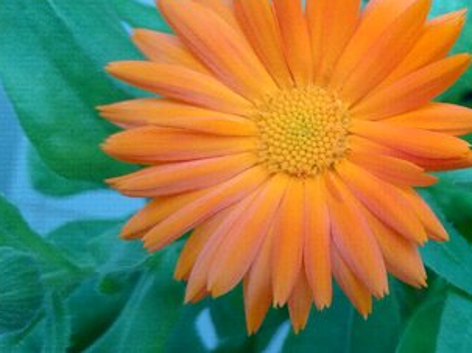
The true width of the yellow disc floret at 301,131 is 1.7 cm.
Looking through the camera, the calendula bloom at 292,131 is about 23.3 cm away.
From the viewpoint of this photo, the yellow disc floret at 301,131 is 23.1 cm away.
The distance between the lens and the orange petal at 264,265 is 21.2 cm.
